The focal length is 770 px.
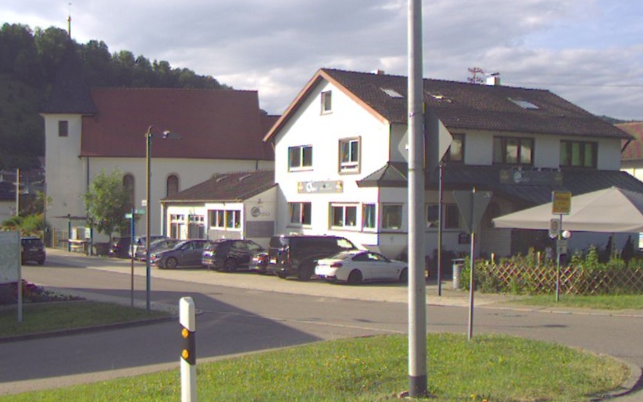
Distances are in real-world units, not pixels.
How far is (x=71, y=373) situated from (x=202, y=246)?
2726 cm

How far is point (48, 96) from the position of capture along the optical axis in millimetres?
67117

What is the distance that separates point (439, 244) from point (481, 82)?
1275cm

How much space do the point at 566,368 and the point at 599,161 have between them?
1505 inches

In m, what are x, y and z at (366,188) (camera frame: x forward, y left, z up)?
(36.64, -1.90, 0.52)

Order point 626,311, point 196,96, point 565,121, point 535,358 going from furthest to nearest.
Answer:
point 196,96
point 565,121
point 626,311
point 535,358

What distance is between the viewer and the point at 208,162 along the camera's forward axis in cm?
6785

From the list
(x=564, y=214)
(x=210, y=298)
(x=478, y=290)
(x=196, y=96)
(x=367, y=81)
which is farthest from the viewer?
(x=196, y=96)

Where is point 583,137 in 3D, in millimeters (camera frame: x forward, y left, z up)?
(45580, -13869, 3237)

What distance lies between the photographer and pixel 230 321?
18.0 metres

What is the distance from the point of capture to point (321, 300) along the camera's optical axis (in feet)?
74.5

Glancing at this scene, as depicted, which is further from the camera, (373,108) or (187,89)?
(187,89)

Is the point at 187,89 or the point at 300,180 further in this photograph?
the point at 187,89

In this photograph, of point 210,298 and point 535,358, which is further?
point 210,298

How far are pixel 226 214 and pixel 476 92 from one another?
1926 cm

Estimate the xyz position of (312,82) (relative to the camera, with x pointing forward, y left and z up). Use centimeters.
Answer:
(4241, 61, 614)

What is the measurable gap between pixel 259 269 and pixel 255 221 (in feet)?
26.7

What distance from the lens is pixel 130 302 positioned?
20.4 m

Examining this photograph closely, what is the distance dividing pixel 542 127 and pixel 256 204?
15.6 m

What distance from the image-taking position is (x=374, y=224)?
36.3 meters

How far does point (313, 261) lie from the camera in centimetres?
3366

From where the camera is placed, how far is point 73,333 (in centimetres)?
1661

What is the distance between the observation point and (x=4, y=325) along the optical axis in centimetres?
1710
